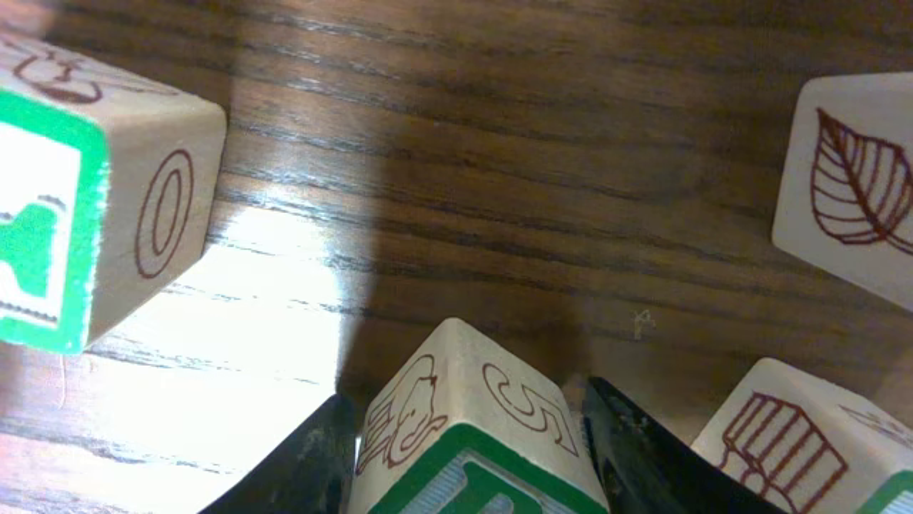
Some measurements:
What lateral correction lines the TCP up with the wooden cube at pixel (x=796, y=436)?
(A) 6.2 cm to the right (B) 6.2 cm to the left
(A)
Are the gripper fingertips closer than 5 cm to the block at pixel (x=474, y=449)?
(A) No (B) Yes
(B)
